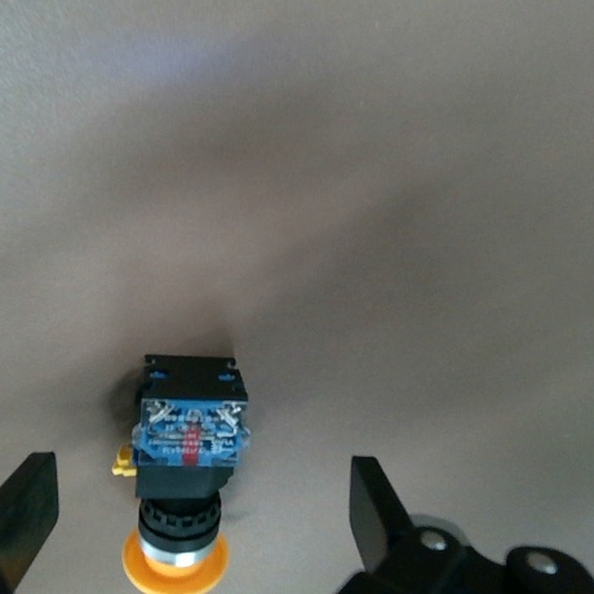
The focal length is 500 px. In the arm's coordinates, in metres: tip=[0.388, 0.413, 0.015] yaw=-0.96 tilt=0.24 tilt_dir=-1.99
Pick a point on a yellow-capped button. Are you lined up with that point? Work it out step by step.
Yellow-capped button: pixel (190, 459)
Going straight down, the gripper lands at: (208, 468)
Gap right in the picture ≈ -0.006 m
Gap up in the picture ≈ 0.011 m
Picture right, in the arm's axes = (cos(yaw), sin(yaw)) = (cos(-0.96), sin(-0.96)) = (0.574, -0.819)
Picture up, in the arm's axes = (-sin(yaw), cos(yaw)) = (0.819, 0.574)
Move = gap right × picture right + gap up × picture up = -0.006 × (0.574, -0.819) + 0.011 × (0.819, 0.574) = (0.006, 0.011) m
Goal = tip + move = (0.388, 0.413) + (0.006, 0.011) = (0.394, 0.424) m
Length of the move = √(0.006² + 0.011²) = 0.013 m
Lined up (within 0.02 m)? 0.013 < 0.02, so yes
